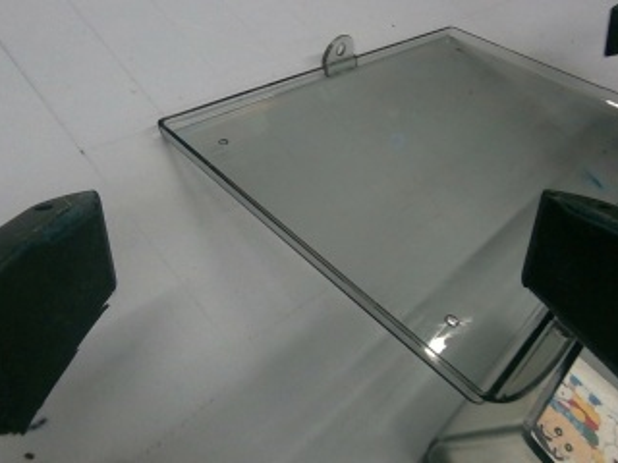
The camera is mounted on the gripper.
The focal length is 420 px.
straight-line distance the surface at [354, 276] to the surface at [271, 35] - 12 centimeters
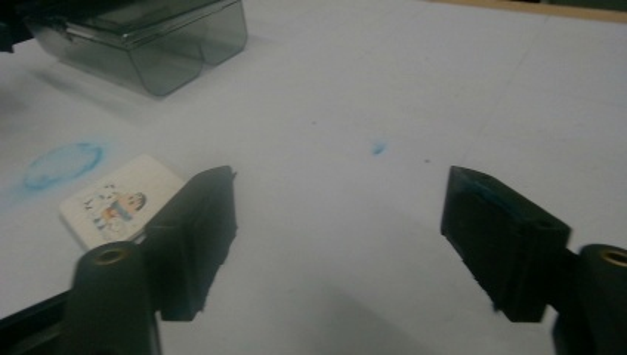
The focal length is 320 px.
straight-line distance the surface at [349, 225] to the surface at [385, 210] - 2 centimeters
